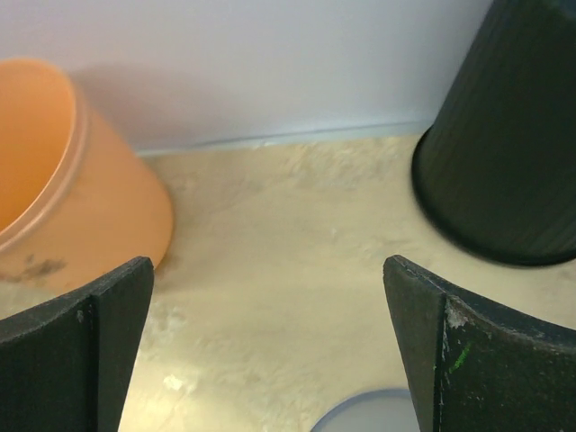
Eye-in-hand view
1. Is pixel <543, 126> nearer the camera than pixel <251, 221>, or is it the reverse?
Pixel <543, 126>
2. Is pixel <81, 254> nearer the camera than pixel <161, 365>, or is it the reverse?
Pixel <81, 254>
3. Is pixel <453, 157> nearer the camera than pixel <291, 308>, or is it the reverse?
Pixel <453, 157>
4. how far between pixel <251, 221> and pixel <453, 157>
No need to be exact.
11 inches
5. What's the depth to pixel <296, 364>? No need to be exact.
18 inches
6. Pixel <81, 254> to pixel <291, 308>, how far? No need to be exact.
10 inches
